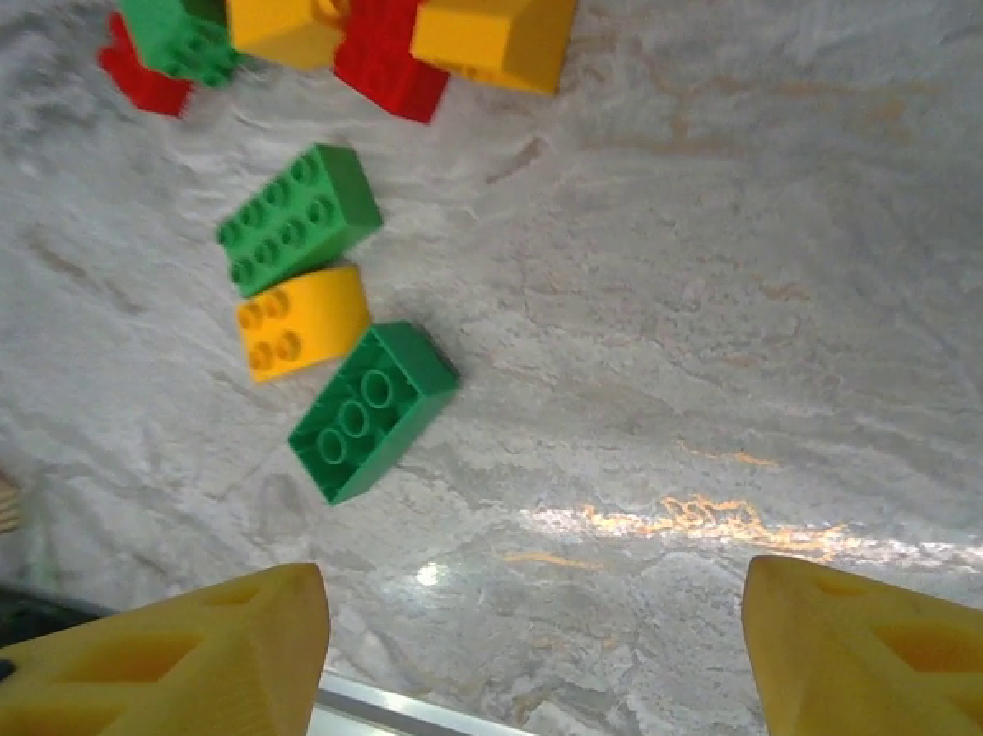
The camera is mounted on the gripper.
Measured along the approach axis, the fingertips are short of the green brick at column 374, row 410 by 12.2 centimetres.
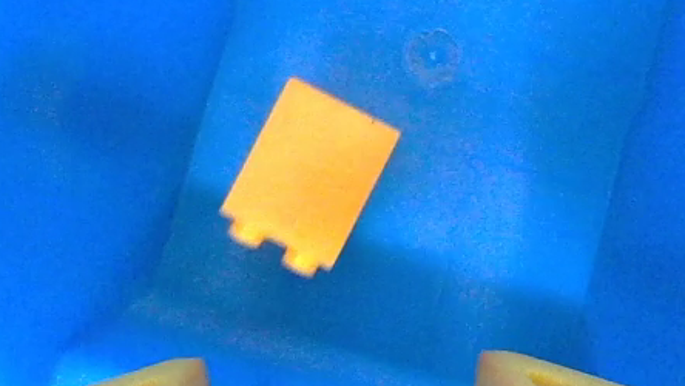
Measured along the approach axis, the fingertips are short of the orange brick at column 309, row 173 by 6.3 centimetres.
